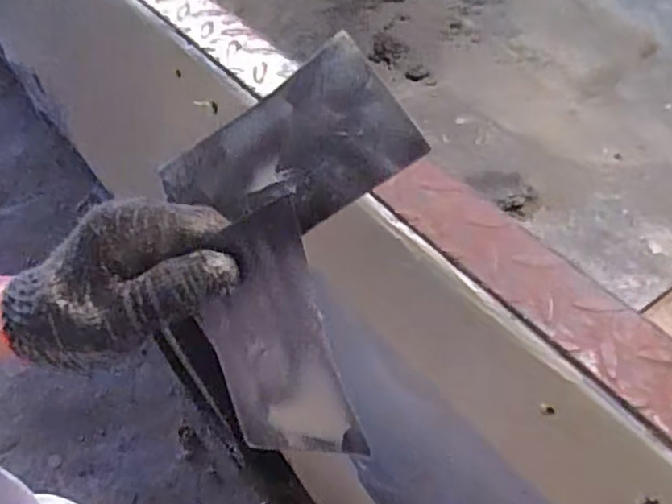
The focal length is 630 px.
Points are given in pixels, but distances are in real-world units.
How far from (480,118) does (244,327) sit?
0.891 meters

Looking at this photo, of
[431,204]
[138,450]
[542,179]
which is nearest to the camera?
[431,204]

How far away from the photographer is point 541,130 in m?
1.086

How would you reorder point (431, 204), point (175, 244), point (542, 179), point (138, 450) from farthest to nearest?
point (138, 450)
point (542, 179)
point (431, 204)
point (175, 244)

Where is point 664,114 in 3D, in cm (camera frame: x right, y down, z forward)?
(55.9, -23.4, 106.8)

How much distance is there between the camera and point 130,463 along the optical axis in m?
1.365

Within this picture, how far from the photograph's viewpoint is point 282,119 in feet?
0.973

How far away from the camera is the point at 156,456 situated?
137.3cm

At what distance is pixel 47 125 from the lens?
63.63 inches

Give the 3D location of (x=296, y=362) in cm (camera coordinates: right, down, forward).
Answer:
(-1.8, 5.2, 29.5)

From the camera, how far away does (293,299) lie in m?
0.280

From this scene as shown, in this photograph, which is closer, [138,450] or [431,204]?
[431,204]

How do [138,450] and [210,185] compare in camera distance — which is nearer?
[210,185]

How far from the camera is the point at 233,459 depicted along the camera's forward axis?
1377 mm

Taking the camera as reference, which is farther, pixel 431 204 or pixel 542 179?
pixel 542 179

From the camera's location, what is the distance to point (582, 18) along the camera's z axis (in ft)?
3.950

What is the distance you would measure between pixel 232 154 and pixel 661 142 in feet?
3.152

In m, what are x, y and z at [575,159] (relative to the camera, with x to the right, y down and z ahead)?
(0.396, -0.153, 1.037)

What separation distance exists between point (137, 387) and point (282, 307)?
1.201 metres

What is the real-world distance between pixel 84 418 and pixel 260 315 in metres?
1.235

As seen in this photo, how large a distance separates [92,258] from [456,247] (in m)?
0.199

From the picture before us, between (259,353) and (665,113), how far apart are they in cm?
101.7

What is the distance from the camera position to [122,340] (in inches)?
10.84
